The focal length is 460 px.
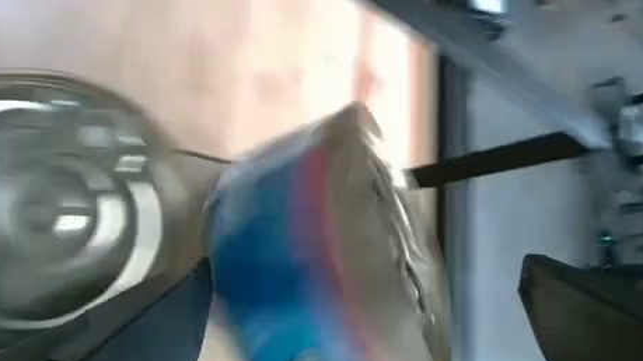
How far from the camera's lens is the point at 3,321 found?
12.1 cm

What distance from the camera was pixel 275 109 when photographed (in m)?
0.292

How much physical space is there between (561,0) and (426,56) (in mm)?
3224

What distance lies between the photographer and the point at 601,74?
10.774ft

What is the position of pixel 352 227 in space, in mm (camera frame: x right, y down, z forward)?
(7, 10, 101)

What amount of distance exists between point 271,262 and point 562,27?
11.289 ft

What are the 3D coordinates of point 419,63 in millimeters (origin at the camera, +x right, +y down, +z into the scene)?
(86, -102, 401)

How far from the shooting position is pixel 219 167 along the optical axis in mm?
259

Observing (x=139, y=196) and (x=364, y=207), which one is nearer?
(x=364, y=207)

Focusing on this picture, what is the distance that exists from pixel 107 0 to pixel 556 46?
3.154 m

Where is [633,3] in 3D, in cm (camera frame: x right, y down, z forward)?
(284.2, -161.2, 412.9)

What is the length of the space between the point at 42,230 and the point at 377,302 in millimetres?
95

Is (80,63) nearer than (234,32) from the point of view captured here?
Yes

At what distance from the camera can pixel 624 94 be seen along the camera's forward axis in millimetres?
3143

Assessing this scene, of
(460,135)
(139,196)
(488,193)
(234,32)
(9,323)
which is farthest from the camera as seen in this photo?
(488,193)

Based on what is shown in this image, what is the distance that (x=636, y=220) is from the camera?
2.875m

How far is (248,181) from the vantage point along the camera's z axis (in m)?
0.121

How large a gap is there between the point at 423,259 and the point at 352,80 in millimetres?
255

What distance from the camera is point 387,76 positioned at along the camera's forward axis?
369 mm

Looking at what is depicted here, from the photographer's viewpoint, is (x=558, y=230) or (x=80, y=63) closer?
(x=80, y=63)

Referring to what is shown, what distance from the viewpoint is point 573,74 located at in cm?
296.0

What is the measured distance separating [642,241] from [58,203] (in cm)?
336.0

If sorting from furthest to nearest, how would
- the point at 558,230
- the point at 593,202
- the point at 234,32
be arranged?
the point at 593,202 > the point at 558,230 > the point at 234,32
